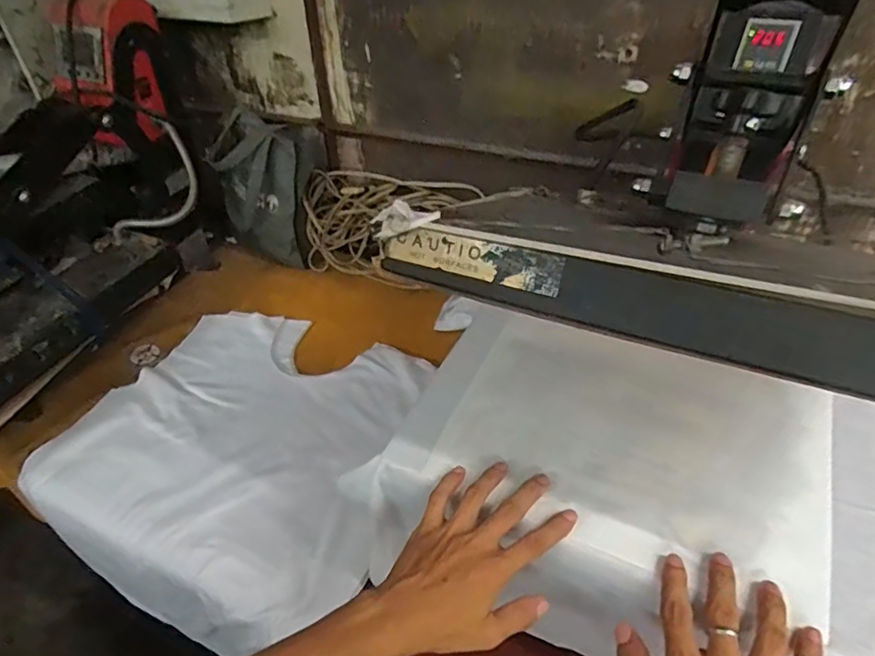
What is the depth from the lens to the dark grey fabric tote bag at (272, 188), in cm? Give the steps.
Edge pixels: (256, 113), (257, 253)
Physical size parallel to the image plane ≈ 28.4 cm
Size in pixels = √((257 − 256)² + (253 − 113)²) = 140 px
Focal length ≈ 550 px
Distance from the camera = focal length × physical size / size in pixels = 550 × 28.4 / 140 = 111.6 cm
